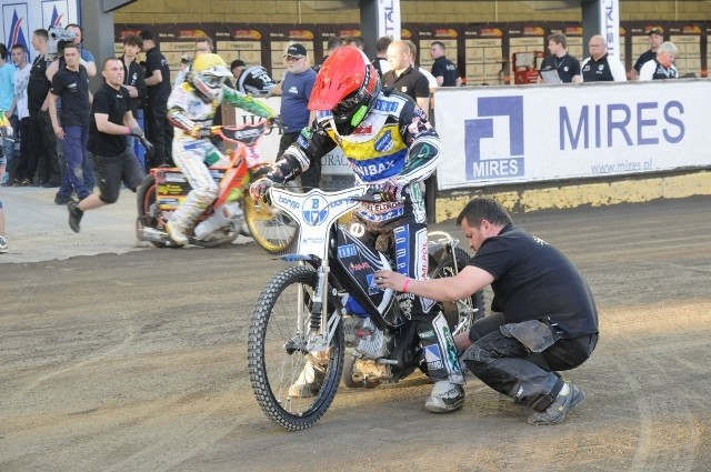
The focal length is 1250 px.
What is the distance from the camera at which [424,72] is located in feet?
46.8

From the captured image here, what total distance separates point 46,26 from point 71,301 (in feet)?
33.4

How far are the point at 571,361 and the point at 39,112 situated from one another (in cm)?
1223

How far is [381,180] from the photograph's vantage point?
641 cm

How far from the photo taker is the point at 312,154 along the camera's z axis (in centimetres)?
660

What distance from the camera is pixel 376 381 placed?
6637mm

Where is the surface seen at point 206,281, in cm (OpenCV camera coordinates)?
(-121, 37, 1010)

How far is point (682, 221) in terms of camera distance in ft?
45.1

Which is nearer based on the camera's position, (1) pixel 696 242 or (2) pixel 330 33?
(1) pixel 696 242

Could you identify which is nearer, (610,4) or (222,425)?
(222,425)

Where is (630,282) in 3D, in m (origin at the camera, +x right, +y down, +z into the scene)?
(2.14, 0.36, 9.73)

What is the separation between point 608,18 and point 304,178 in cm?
998

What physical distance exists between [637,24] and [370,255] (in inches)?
871

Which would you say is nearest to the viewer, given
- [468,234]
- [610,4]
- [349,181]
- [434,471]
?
[434,471]

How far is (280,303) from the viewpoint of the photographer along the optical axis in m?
5.91

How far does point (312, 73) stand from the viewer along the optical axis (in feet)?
45.2

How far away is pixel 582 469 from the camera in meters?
5.16

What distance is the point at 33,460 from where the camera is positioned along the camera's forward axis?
5.42 meters

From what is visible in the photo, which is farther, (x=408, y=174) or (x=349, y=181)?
(x=349, y=181)

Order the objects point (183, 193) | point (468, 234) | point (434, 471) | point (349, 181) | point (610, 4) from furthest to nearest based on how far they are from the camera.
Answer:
point (610, 4) → point (349, 181) → point (183, 193) → point (468, 234) → point (434, 471)

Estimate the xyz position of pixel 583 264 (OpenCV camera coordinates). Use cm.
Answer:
(196, 25, 1070)

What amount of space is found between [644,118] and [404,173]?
34.3ft

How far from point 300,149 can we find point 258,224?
5397 millimetres
